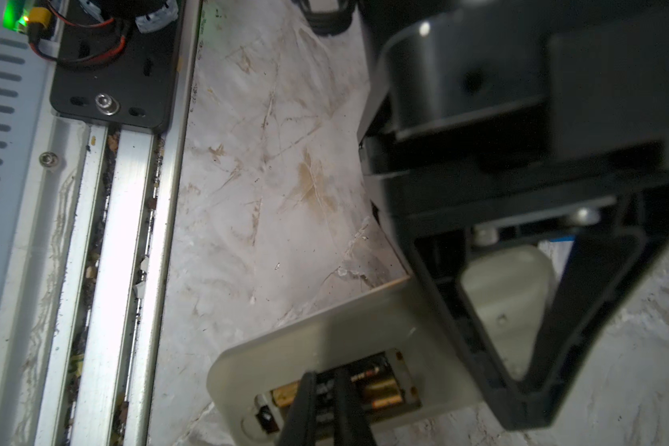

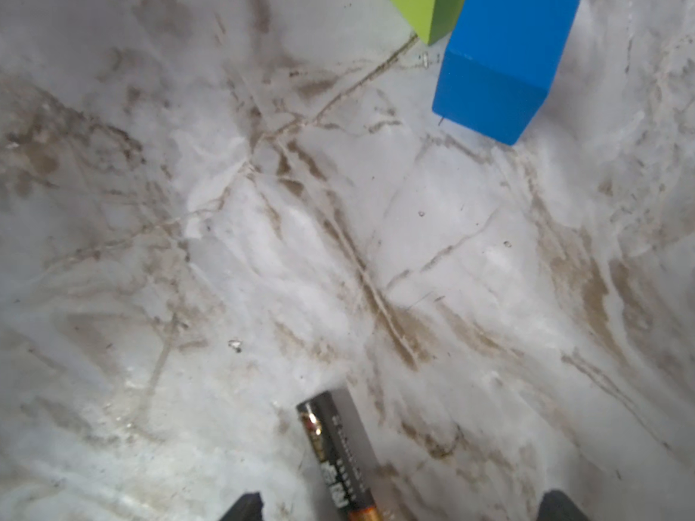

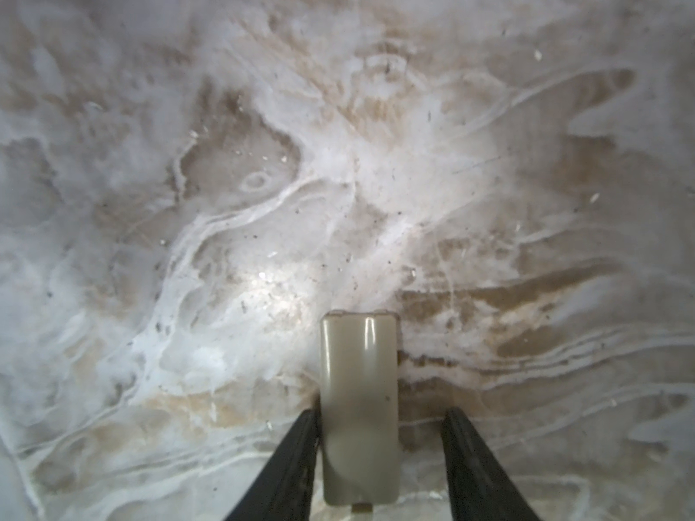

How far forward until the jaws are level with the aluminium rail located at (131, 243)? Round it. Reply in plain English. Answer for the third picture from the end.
Close to 0.11 metres.
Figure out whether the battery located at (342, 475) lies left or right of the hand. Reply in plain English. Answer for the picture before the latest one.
For the battery located at (342, 475), it's left.
